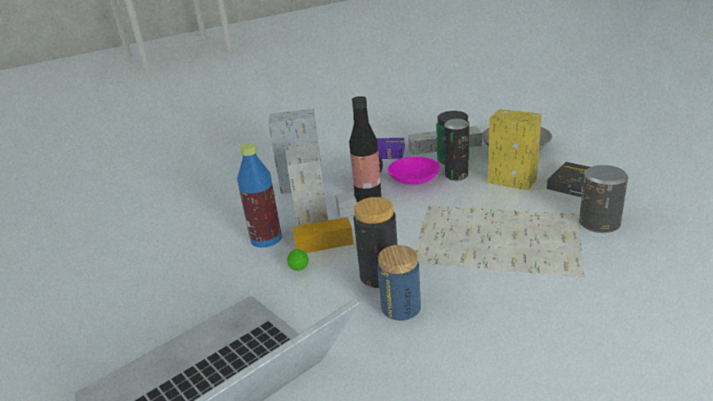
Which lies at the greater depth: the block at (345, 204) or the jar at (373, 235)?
block
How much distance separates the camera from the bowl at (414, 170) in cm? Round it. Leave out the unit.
134
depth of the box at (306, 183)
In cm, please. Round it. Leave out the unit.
107
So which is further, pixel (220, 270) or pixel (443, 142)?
pixel (443, 142)
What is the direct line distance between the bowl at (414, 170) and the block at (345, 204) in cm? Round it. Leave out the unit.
24
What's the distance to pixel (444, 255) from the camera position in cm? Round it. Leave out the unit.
103
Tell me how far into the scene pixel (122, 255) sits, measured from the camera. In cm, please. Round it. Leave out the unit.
114
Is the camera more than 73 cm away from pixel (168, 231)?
yep
